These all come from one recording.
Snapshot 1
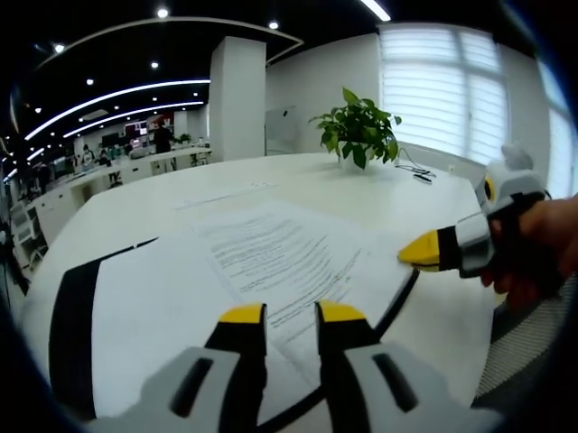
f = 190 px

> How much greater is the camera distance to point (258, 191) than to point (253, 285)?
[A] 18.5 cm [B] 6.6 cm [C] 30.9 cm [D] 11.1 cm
C
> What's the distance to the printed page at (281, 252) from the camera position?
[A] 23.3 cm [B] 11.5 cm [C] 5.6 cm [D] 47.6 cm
A
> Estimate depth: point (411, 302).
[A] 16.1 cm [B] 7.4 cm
A
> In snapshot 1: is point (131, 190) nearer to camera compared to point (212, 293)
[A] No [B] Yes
A
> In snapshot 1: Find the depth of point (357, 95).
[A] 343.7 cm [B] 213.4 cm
B
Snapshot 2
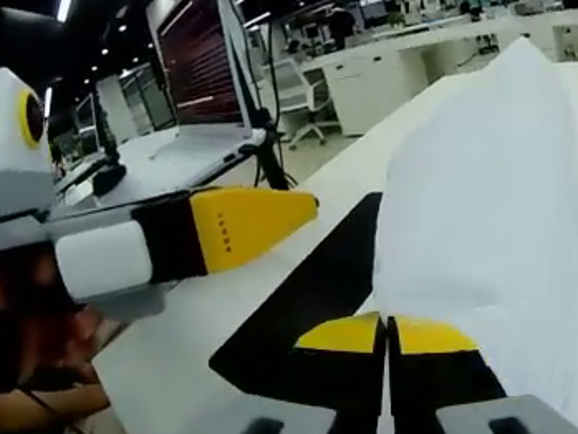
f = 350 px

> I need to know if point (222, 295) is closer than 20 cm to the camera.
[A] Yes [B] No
B
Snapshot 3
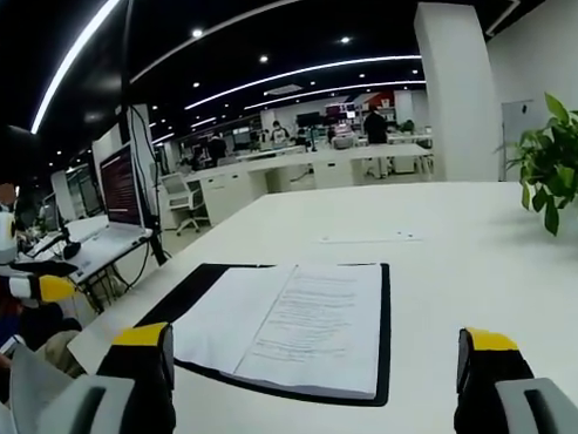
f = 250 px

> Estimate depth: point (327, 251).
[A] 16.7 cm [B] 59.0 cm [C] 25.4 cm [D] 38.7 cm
B
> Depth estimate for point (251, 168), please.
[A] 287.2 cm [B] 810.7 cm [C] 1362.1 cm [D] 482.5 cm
A
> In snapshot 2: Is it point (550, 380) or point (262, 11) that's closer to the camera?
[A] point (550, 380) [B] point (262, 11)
A
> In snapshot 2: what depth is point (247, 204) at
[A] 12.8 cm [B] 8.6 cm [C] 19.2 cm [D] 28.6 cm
A
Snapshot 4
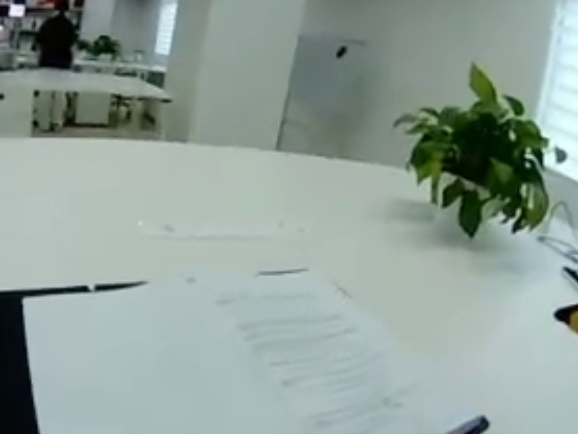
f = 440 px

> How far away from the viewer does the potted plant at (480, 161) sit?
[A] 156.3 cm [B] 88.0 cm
B
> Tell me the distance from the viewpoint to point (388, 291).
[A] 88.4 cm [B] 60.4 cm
B
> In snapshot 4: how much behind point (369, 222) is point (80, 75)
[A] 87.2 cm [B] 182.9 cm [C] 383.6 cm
B
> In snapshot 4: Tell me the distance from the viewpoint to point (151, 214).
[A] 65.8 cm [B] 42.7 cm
A
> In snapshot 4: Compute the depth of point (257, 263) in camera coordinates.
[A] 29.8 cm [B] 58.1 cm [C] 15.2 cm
B
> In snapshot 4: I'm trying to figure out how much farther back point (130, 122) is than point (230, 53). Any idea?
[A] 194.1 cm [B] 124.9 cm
A
